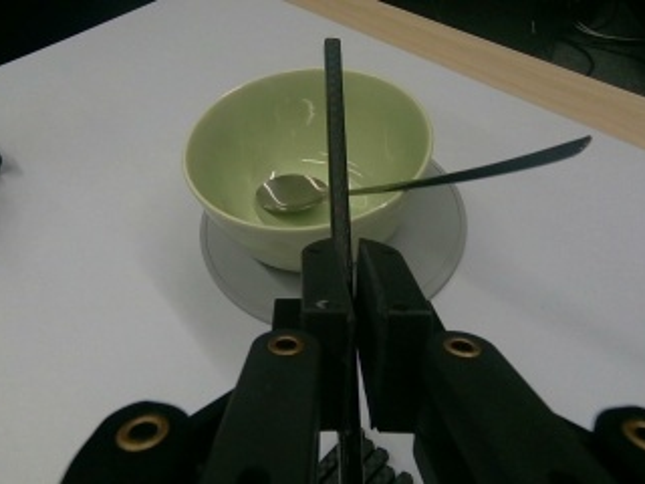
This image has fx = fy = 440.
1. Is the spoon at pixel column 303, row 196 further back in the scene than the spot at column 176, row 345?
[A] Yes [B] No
[A]
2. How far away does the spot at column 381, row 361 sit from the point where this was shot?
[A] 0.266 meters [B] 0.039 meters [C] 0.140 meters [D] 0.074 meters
[D]
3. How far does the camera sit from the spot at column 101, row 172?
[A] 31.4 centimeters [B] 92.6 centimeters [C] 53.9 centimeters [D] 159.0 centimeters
[A]
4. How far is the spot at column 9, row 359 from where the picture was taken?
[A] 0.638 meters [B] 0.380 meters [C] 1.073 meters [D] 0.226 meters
[D]
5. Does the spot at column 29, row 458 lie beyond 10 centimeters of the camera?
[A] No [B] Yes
[B]
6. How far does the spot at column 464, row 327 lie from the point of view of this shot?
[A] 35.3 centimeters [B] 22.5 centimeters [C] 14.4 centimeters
[B]
